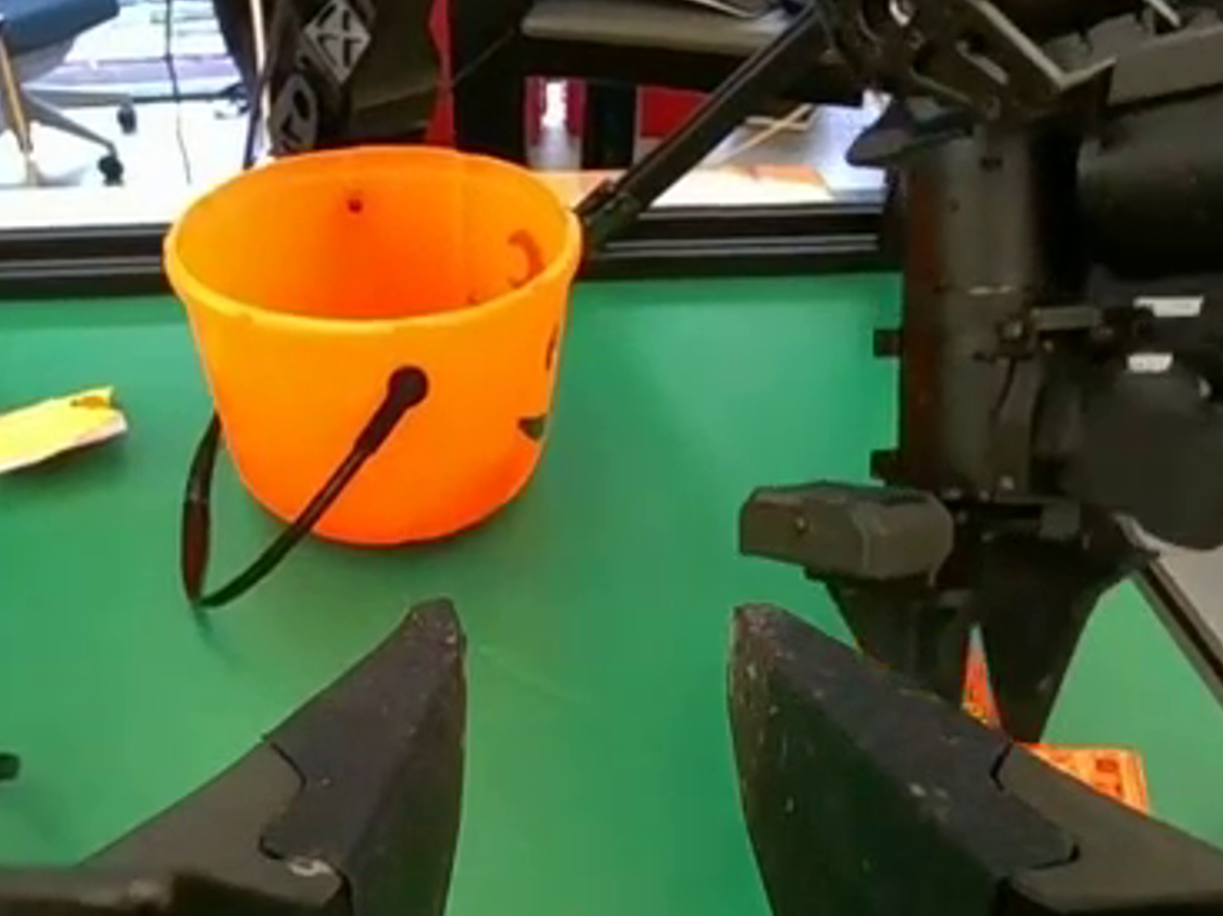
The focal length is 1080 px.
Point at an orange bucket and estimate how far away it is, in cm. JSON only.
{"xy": [374, 261], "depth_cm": 56.1}
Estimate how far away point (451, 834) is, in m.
0.093
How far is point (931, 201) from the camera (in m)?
0.332
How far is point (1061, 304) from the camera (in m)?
0.318
